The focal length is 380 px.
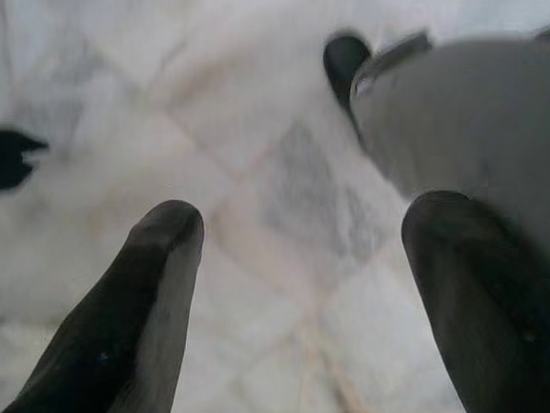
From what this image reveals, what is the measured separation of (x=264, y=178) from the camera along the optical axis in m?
0.596

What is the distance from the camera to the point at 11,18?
0.544 meters

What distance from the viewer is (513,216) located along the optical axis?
0.087 metres

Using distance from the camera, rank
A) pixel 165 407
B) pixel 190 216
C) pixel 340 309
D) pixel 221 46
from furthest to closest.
pixel 340 309, pixel 221 46, pixel 190 216, pixel 165 407

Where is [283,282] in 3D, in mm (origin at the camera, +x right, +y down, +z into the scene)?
(15, 130, 650)

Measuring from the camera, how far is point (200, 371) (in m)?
0.732

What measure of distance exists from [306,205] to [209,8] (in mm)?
320

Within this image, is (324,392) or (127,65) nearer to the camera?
(127,65)

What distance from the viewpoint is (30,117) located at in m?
0.588

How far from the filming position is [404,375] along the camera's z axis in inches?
27.39

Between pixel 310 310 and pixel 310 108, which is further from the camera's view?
pixel 310 310

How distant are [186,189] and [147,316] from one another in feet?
1.841

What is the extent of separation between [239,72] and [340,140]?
17.9 centimetres

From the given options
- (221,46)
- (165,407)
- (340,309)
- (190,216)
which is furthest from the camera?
(340,309)

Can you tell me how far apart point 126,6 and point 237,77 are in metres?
0.184

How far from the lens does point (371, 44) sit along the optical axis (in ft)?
1.722

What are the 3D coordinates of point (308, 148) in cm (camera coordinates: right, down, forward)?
(5.1, -8.8, 57.6)

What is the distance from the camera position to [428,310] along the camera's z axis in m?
0.086

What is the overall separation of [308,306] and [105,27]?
0.541 meters

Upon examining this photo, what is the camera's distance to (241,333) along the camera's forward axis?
68.9 centimetres

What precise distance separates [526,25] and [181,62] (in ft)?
1.565

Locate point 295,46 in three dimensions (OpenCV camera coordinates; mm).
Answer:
(28, -226, 533)
